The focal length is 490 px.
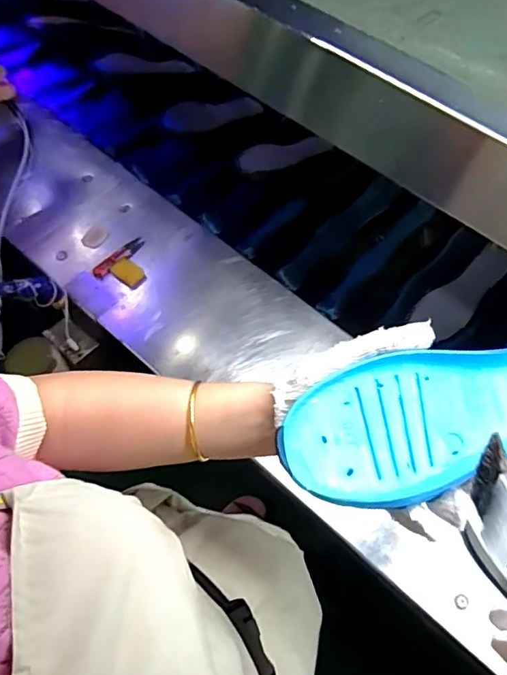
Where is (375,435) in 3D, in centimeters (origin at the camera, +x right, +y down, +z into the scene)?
(8.3, 6.5, 32.5)

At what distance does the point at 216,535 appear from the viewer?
17.37 inches

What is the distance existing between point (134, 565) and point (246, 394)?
0.145 m

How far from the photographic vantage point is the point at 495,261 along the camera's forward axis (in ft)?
2.610

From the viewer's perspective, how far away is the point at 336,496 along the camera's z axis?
30.2 centimetres

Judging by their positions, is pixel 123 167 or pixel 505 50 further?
pixel 123 167

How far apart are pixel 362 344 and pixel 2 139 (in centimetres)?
88.3

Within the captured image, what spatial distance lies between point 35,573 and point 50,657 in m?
0.036

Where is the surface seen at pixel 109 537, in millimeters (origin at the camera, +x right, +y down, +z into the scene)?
(-72, 102, 265)

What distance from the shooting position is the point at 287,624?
0.404 m

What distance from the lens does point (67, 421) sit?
0.377m

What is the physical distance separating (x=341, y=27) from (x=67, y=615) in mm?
481

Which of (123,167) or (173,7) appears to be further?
(123,167)

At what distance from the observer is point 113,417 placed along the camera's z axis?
0.376 metres

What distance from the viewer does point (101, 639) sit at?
22.5cm

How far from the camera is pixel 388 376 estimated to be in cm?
33.7

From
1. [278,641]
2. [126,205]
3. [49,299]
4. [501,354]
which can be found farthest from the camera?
[126,205]

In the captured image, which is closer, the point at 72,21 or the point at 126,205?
the point at 126,205

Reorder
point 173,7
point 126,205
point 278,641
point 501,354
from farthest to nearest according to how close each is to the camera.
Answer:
point 126,205 → point 173,7 → point 278,641 → point 501,354

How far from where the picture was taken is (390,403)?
13.12 inches

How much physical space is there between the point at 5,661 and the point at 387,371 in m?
0.251

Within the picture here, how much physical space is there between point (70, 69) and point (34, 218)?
43.4cm

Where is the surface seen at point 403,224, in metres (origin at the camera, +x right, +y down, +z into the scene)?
(0.296, -0.223, 0.936)
